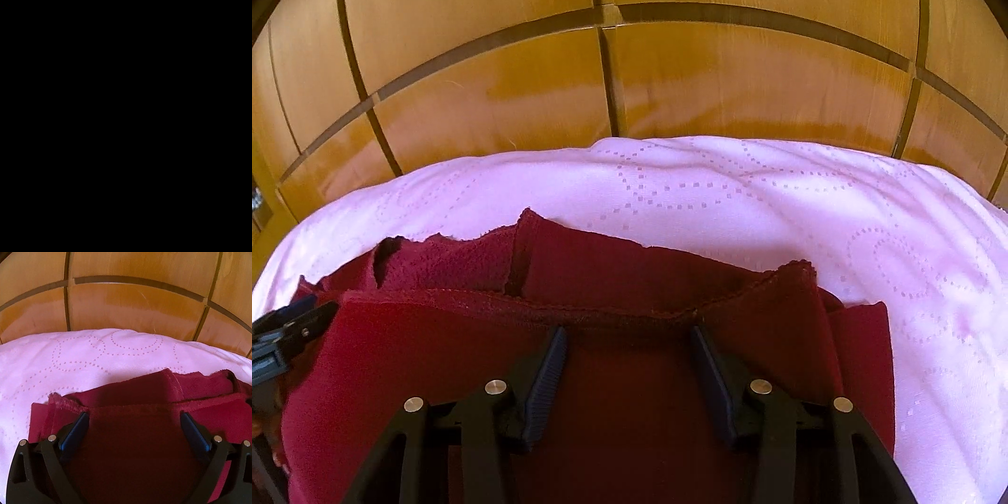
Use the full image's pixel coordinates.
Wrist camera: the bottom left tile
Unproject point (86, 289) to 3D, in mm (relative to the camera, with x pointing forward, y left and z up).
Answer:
(215, 98, 209)

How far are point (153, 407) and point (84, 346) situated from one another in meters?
0.161

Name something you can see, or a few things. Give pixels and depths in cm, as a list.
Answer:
- dark red garment [138,445]: 10.0 cm
- pink dotted cover [76,360]: 18.1 cm

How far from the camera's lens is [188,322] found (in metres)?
0.277

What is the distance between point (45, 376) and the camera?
15.1 cm

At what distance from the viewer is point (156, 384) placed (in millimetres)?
150

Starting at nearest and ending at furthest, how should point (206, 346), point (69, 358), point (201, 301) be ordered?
point (69, 358) → point (201, 301) → point (206, 346)

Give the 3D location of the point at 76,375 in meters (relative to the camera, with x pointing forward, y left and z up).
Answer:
(0.160, 0.070, 0.004)

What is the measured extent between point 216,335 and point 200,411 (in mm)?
324

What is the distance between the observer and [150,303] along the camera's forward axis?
9.77 inches

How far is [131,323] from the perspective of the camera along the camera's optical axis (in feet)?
0.949

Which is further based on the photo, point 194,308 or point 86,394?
point 194,308

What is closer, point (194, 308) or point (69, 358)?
point (69, 358)

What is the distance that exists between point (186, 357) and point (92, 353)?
179 mm

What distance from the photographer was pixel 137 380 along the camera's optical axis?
15.6cm

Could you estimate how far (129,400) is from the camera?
136 mm

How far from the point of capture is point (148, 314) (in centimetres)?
26.9

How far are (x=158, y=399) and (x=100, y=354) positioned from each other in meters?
0.119
